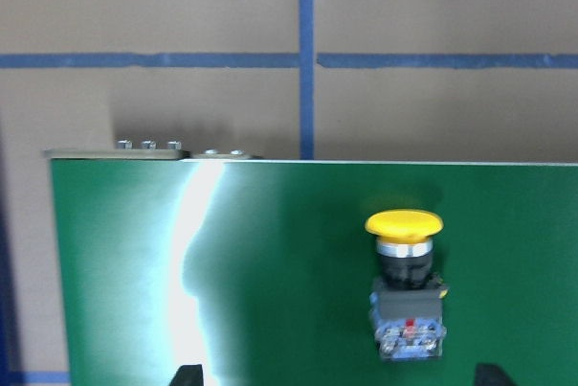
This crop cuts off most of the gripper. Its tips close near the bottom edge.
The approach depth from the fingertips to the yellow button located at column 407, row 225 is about 8.7 cm.
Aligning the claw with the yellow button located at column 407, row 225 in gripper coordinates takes 4.1 cm right and 4.1 cm up.
